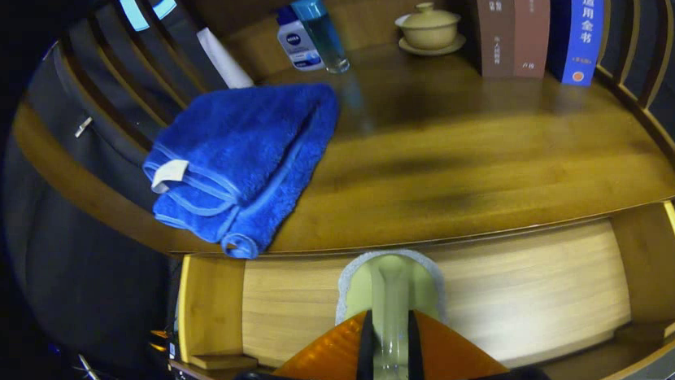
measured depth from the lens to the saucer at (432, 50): 27.4 cm
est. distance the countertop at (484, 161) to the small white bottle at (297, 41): 31.0 cm
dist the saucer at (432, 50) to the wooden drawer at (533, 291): 33.6 cm
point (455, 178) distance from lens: 18.6 cm
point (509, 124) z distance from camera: 19.4 cm
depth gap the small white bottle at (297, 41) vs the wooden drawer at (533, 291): 13.1 cm
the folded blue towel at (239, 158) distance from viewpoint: 20.1 cm
